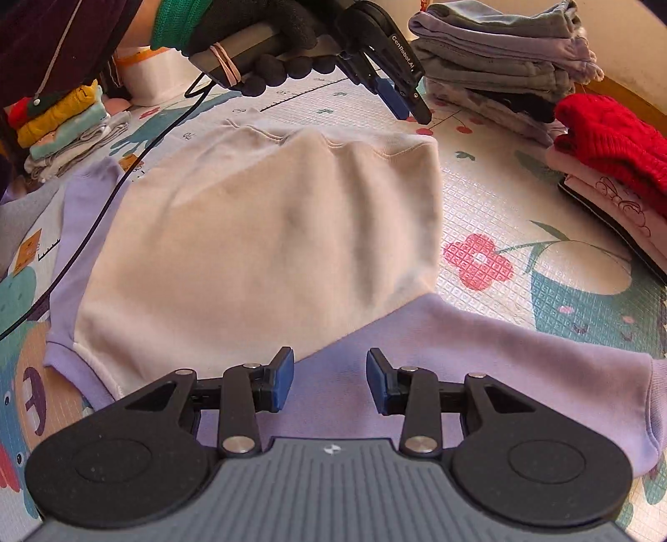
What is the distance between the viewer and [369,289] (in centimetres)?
22.0

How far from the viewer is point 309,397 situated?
0.173 meters

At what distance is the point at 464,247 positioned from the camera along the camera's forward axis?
0.240 meters

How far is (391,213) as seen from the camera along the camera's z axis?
0.254 m

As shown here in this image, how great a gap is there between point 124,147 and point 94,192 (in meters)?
0.164

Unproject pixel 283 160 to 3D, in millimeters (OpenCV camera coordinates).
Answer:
(-48, -125, 301)

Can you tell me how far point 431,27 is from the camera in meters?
0.330

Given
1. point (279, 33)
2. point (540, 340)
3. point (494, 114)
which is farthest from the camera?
point (494, 114)

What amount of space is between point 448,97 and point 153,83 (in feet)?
2.297

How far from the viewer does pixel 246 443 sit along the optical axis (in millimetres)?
57

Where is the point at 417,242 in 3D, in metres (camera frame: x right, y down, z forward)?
(0.070, -0.031, 0.242)

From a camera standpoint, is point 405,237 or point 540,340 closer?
point 540,340

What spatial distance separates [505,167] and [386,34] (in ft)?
0.729

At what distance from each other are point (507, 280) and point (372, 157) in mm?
173

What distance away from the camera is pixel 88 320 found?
8.20 inches

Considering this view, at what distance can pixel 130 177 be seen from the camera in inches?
14.65

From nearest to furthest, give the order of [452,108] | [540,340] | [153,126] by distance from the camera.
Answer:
[540,340], [452,108], [153,126]

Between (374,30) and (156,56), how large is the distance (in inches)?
27.20

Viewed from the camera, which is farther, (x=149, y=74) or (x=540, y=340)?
(x=149, y=74)

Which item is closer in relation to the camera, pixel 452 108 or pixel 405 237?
pixel 405 237

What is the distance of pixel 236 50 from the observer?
19.1cm

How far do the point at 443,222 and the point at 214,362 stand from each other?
8.59 inches

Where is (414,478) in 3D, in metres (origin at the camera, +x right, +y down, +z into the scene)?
(0.016, 0.036, 0.047)
